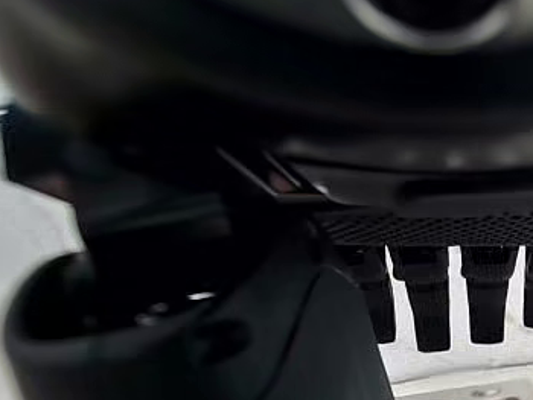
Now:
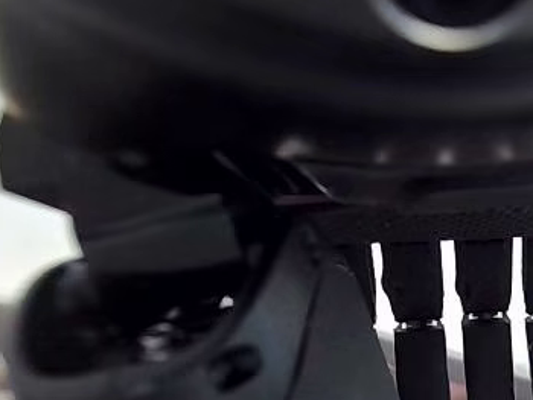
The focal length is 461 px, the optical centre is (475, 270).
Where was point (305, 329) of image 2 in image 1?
on the gripper
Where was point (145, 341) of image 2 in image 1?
on the gripper
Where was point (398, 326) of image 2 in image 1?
out of view
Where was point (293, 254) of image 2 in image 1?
on the gripper
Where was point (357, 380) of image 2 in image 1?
on the gripper
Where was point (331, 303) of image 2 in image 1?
on the gripper
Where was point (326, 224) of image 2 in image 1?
on the gripper
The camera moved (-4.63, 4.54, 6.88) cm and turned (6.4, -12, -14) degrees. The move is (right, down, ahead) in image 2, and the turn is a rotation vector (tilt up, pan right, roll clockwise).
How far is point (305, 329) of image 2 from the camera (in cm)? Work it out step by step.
In image 1: it moves with the camera, so can't triangulate
Depth ~ 6.1 cm
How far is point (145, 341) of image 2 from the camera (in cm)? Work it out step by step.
In image 1: it moves with the camera, so can't triangulate
Depth ~ 5.2 cm
